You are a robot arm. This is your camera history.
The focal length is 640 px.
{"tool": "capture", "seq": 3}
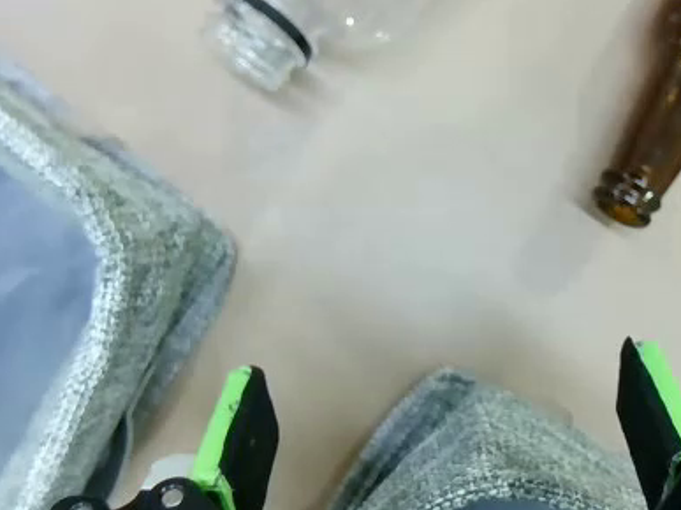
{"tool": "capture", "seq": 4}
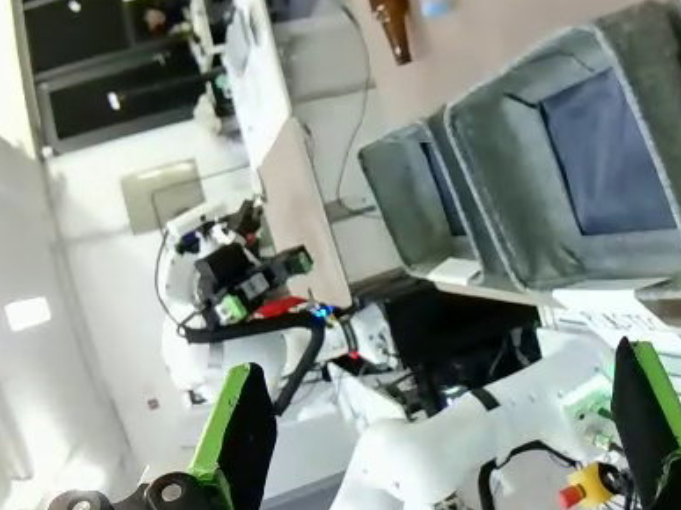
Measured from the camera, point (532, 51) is 48.1 cm away.
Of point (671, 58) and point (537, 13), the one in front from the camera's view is point (671, 58).
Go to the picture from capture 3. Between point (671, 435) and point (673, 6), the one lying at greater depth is point (673, 6).
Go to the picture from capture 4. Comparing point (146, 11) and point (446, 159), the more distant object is point (146, 11).
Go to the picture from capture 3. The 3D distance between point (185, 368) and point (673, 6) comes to 25.1 cm.
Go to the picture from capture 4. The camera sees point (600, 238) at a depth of 63.3 cm.
